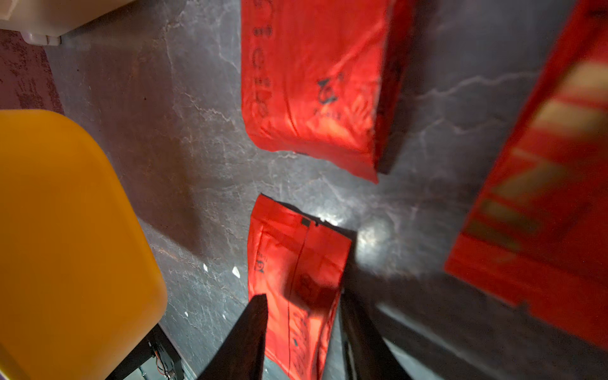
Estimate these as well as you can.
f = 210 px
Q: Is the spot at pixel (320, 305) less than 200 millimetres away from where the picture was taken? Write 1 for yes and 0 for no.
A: 1
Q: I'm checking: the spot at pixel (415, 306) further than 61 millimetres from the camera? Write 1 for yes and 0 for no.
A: 1
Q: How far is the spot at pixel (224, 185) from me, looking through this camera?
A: 135 millimetres
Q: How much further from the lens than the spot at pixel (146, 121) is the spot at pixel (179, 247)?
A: 29 millimetres
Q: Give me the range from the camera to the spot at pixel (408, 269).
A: 76 millimetres
